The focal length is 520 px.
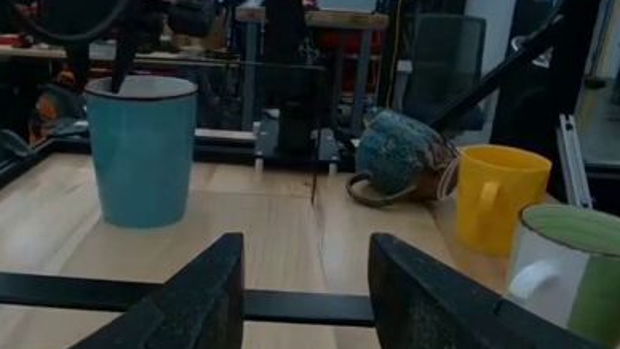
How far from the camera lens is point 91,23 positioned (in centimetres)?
37.4

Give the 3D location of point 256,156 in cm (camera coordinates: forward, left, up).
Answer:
(75.5, 8.0, 2.7)

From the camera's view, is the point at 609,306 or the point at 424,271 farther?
the point at 609,306

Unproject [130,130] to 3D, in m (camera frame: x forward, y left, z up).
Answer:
(0.453, 0.162, 0.040)

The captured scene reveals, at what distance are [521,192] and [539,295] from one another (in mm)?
202

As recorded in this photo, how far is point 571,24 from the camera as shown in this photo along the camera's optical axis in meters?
0.726

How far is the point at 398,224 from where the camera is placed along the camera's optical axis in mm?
597

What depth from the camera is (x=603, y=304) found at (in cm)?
35.3

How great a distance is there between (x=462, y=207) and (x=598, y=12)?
14.29 inches

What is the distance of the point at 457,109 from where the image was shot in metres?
0.743

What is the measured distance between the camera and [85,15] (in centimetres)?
37.3

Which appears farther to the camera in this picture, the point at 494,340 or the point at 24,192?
the point at 24,192

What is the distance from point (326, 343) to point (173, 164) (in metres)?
0.234

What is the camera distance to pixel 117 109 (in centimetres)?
44.1

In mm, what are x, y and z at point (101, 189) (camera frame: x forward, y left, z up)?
(503, 209, -15)

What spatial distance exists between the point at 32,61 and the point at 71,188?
9.468 feet

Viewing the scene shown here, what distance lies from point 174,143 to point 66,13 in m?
0.152

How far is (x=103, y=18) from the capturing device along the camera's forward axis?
374mm

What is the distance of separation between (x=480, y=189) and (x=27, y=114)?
3.252 m

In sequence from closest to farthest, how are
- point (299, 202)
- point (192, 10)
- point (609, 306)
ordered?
point (609, 306), point (192, 10), point (299, 202)

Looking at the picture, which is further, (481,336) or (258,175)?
(258,175)

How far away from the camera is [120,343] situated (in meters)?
0.061

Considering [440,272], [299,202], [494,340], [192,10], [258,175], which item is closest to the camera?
[494,340]
